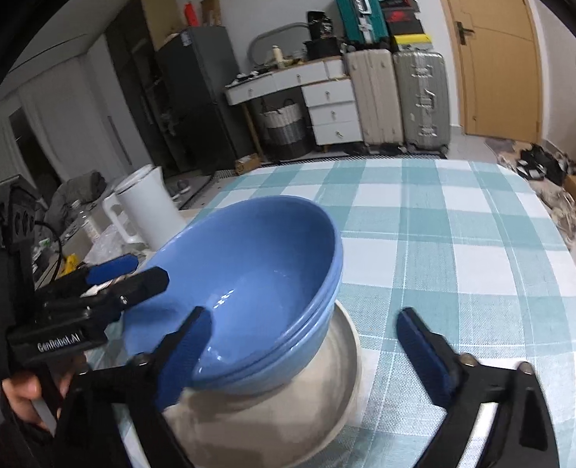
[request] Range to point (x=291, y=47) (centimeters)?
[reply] Roughly 172.5 centimeters.
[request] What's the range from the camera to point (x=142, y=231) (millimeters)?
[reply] Roughly 655 millimeters.
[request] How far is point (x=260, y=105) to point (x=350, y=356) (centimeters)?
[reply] Roughly 231.4 centimeters.
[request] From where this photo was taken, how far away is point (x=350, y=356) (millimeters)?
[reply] Roughly 183 millimeters.
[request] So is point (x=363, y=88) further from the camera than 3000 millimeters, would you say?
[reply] No.
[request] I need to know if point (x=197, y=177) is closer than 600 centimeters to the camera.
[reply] Yes.
